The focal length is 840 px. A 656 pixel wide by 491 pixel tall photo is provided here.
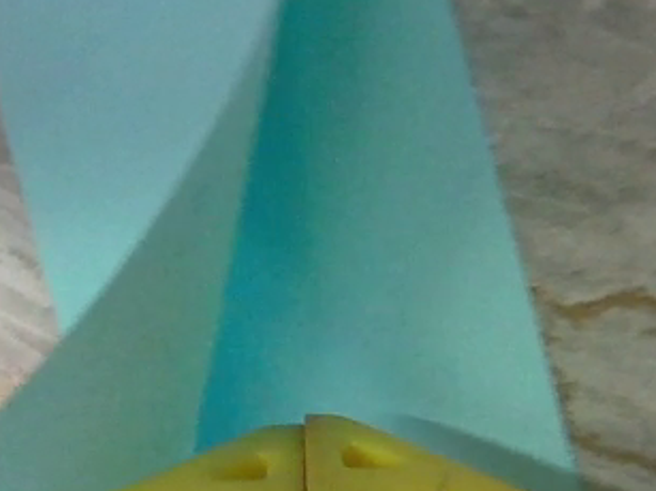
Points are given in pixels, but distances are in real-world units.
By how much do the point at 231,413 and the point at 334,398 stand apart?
0.083 feet

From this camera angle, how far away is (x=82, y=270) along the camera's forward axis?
0.159 meters

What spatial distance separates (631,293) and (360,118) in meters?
0.033

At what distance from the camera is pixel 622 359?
0.079m

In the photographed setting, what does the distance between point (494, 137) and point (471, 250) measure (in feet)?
0.042

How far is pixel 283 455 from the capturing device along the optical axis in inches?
3.33

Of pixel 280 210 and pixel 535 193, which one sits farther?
pixel 280 210

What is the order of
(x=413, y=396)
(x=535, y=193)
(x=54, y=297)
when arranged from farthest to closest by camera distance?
(x=54, y=297) → (x=413, y=396) → (x=535, y=193)

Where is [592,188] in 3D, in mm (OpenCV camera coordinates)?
(23, -5, 74)

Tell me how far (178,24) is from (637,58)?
0.205 ft

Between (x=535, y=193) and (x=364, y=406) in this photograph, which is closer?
(x=535, y=193)

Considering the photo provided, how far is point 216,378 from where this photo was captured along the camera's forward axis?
13.1 centimetres

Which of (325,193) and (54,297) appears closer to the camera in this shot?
(325,193)

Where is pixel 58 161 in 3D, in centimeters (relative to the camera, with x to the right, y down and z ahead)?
(-4.9, -1.5, 14.9)

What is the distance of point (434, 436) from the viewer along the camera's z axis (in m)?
0.101

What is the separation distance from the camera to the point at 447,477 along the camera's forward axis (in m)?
0.080

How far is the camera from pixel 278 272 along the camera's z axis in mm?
110

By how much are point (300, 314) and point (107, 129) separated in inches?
1.84

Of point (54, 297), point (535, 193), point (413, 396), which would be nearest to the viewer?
point (535, 193)

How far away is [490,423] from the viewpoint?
94mm

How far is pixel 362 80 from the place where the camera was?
0.088 metres

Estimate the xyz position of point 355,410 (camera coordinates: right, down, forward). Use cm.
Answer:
(0.3, 2.1, 11.0)
